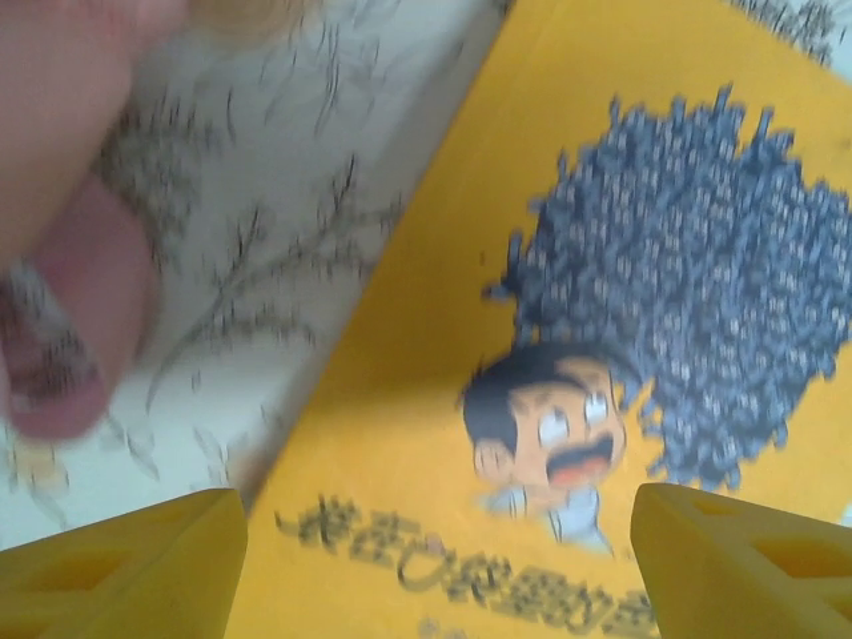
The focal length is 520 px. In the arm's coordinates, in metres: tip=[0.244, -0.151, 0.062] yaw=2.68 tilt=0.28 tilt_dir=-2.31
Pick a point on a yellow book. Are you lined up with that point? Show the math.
Yellow book: pixel (648, 152)
Going straight down, the gripper lands at: (427, 427)
Gap right in the image ≈ 0.052 m
Gap up in the image ≈ 0.066 m
Image right, in the arm's axes = (cos(yaw), sin(yaw)) = (cos(2.68), sin(2.68)) = (-0.895, 0.445)
Image up, in the arm's axes = (-sin(yaw), cos(yaw)) = (-0.445, -0.895)
Move = gap right × image right + gap up × image up = 0.052 × (-0.895, 0.445) + 0.066 × (-0.445, -0.895) = (-0.076, -0.036) m
New position = tip + move = (0.244, -0.151) + (-0.076, -0.036) = (0.168, -0.187) m
Length of the move = √((-0.076)² + (-0.036)²) = 0.084 m
Lined up (within 0.02 m)? 0.084 ≥ 0.02, so no
